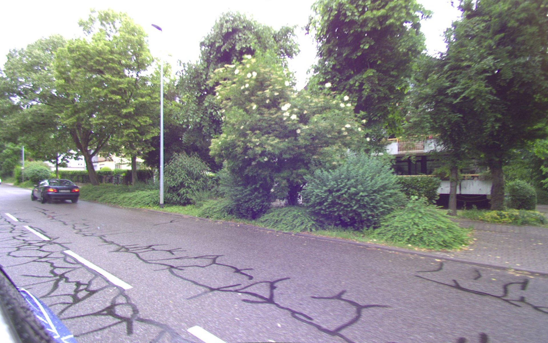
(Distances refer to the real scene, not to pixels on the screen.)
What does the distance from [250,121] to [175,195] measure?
7.70 meters

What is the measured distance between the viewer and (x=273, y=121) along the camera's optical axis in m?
8.90

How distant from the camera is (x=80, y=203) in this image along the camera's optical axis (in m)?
16.1

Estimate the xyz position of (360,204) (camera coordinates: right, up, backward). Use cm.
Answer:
(238, -88, -750)

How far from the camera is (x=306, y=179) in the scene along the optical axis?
8.06m

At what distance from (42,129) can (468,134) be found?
27.3 meters

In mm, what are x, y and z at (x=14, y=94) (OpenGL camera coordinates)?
(-17734, 5115, -19803)

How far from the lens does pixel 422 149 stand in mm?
19745

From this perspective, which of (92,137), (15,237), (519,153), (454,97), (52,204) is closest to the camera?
(15,237)

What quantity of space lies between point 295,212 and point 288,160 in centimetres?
181

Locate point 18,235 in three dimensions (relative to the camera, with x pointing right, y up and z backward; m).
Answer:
(-6.31, -1.60, -7.17)

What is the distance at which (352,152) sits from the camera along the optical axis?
7947 mm

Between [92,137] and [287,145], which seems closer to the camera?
[287,145]

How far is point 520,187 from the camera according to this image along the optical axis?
17216 mm

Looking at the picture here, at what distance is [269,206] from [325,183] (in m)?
2.24

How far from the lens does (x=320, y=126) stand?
8055 mm

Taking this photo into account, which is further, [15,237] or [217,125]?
[217,125]

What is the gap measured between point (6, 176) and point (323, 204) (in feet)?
205

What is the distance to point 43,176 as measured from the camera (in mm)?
33280

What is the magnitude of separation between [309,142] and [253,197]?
109 inches

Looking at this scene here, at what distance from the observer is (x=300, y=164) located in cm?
902

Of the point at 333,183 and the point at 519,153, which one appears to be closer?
the point at 333,183

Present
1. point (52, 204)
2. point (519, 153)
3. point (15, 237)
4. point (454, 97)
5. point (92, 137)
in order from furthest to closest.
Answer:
point (92, 137), point (52, 204), point (519, 153), point (454, 97), point (15, 237)
